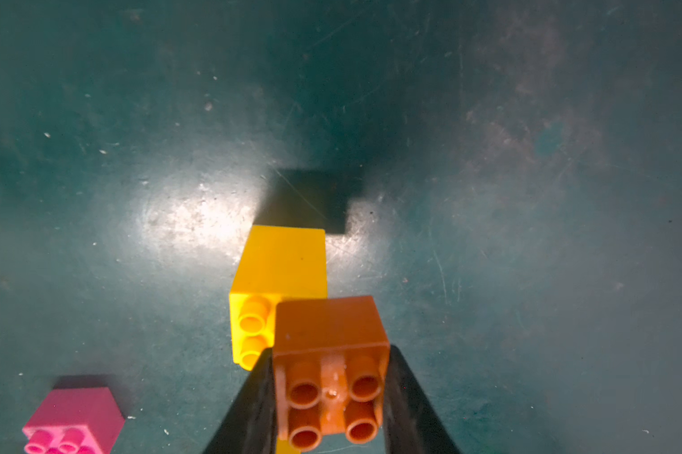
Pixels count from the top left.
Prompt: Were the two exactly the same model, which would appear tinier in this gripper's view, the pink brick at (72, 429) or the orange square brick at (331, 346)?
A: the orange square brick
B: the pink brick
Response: B

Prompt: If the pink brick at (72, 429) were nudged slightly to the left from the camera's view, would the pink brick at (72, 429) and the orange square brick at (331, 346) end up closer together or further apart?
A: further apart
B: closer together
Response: A

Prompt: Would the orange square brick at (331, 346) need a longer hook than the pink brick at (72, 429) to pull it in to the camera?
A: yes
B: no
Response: B

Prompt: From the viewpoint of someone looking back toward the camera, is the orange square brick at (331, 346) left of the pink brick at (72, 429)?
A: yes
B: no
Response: A

